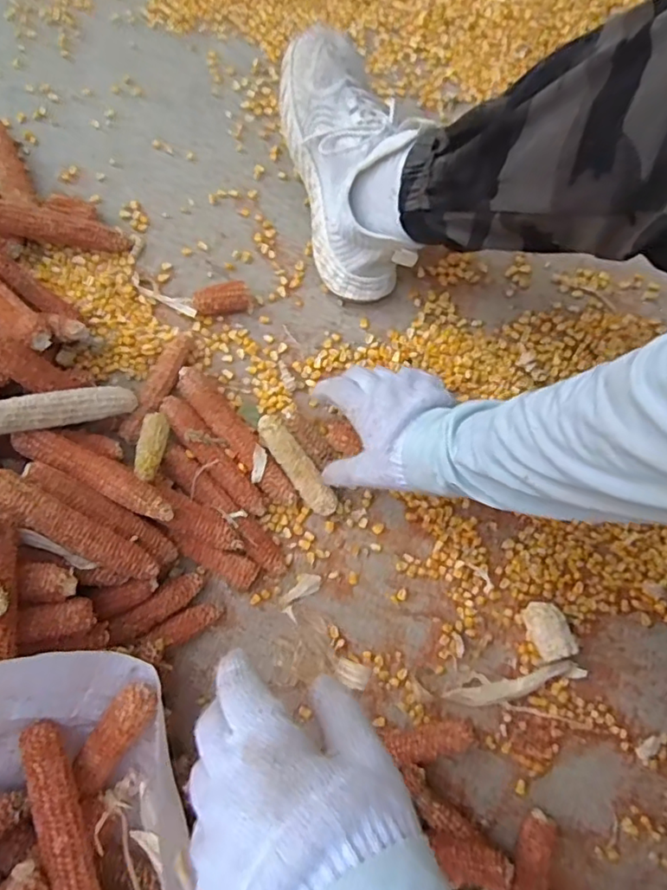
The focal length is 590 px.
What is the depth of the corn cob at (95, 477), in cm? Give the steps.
Edges: (15, 434), (173, 515)
Actual span ≈ 16.1 cm
Span in pixels = √((173 - 15)² + (515 - 434)²) = 178 px
Depth = focal length × actual span / span in pixels = 590 × 16.1 / 178 = 53.4 cm
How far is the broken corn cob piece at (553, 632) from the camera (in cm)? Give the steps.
Edges: (533, 601), (562, 660)
Actual span ≈ 6.4 cm
Span in pixels = √((562 - 533)² + (660 - 601)²) = 66 px
Depth = focal length × actual span / span in pixels = 590 × 6.4 / 66 = 57.2 cm
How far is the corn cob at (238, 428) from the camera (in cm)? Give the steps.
Edges: (181, 369), (294, 504)
Actual span ≈ 17.8 cm
Span in pixels = √((294 - 181)² + (504 - 369)²) = 176 px
Depth = focal length × actual span / span in pixels = 590 × 17.8 / 176 = 59.7 cm
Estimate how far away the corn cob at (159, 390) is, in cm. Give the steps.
Edges: (187, 332), (127, 441)
Actual span ≈ 12.8 cm
Span in pixels = √((187 - 127)² + (441 - 332)²) = 124 px
Depth = focal length × actual span / span in pixels = 590 × 12.8 / 124 = 60.9 cm
